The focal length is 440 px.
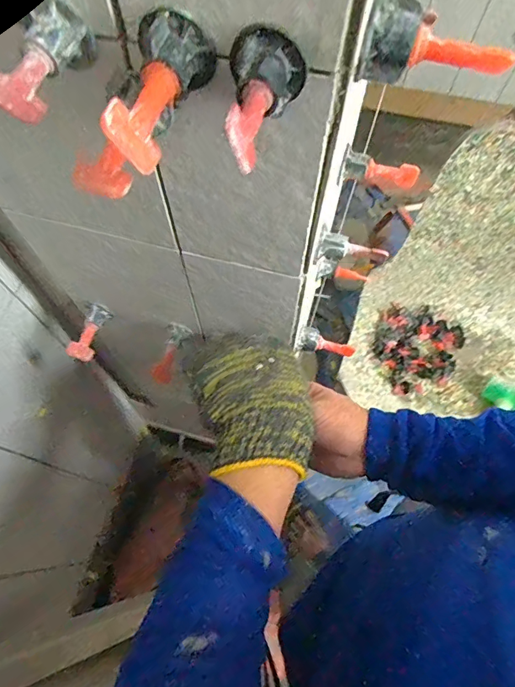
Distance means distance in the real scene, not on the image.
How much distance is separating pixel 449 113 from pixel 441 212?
774 mm

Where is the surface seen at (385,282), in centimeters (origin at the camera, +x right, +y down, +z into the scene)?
(33.6, -16.0, 117.8)

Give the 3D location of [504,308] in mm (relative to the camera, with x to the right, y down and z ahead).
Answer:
(623, -88, 1136)

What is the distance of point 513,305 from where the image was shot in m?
1.127

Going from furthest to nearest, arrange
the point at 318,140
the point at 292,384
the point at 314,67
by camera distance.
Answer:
the point at 292,384, the point at 318,140, the point at 314,67

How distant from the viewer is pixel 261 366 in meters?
0.348

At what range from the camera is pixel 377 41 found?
177mm

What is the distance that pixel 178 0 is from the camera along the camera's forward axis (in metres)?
0.164

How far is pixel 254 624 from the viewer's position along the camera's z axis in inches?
12.32

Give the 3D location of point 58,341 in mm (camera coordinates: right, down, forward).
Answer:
(-267, -3, 586)

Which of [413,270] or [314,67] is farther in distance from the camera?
[413,270]

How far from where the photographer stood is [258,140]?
0.708 ft

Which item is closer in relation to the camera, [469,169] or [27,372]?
[27,372]

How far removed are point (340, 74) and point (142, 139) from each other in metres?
0.082

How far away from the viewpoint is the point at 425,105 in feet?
5.033

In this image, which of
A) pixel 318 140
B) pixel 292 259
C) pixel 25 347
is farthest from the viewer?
pixel 25 347

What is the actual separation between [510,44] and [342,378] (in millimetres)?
1131

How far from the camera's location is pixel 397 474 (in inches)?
15.61

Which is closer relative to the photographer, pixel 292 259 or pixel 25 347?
pixel 292 259

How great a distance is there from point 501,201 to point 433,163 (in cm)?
83.9

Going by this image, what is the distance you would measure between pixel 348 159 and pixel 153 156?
217mm

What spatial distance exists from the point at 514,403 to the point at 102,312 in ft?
3.147

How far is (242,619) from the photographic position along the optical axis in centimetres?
31.2
